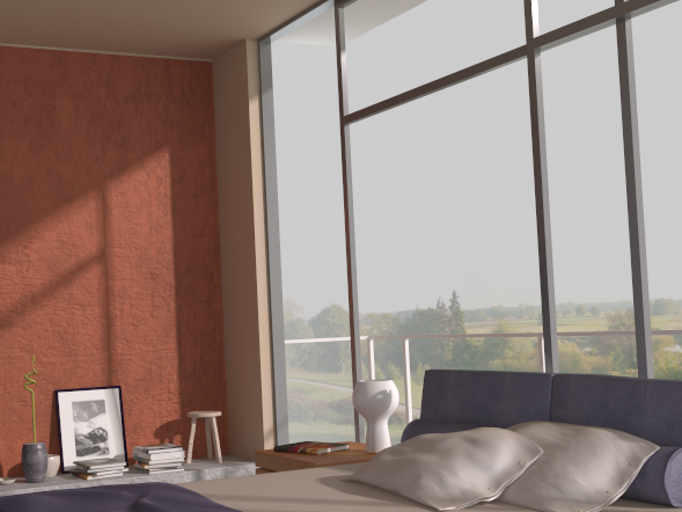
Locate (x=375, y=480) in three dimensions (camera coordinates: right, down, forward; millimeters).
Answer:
(125, 820, 3771)

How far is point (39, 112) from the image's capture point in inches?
269

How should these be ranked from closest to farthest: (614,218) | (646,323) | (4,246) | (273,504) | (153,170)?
(273,504) → (646,323) → (4,246) → (153,170) → (614,218)

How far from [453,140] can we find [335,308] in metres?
4.69

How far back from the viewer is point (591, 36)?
23.4 metres

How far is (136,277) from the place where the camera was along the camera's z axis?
709 cm

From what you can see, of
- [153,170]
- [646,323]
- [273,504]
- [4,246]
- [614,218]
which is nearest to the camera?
[273,504]

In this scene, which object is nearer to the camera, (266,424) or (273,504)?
(273,504)

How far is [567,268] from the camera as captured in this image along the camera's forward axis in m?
23.2

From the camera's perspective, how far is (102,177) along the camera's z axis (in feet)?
23.0

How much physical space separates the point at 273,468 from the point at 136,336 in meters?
2.43

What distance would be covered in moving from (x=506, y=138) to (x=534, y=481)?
20.7 meters

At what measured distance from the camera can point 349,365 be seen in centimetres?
2385

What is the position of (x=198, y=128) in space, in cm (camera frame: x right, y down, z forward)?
(-104, -93, 743)

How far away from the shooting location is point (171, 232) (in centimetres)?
726

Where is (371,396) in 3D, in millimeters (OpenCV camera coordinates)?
(139, 659, 4828)

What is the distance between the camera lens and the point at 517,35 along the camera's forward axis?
23685 mm

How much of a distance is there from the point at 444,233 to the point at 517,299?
2.19 metres

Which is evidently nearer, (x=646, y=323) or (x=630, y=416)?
(x=630, y=416)

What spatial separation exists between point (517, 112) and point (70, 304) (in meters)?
18.1

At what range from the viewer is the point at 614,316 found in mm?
23025

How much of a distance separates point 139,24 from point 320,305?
58.0 feet

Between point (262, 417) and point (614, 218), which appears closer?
point (262, 417)
